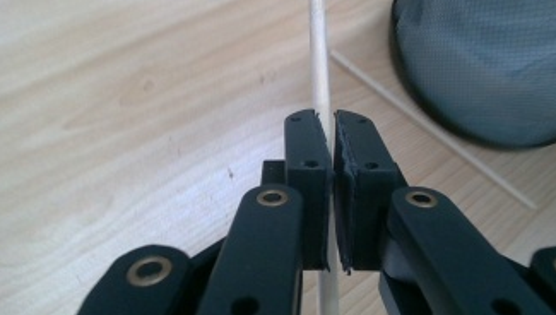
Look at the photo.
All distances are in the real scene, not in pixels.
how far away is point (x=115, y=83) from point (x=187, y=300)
25.1 centimeters
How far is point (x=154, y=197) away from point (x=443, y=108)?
21.8 centimeters
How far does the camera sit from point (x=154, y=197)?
25.3 centimeters
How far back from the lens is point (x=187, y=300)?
6.1 centimeters
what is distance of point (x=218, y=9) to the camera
30.5 centimeters
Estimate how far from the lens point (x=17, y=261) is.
23.4 centimeters
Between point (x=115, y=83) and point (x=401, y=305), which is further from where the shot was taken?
point (x=115, y=83)
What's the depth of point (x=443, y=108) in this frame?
27.3 centimeters
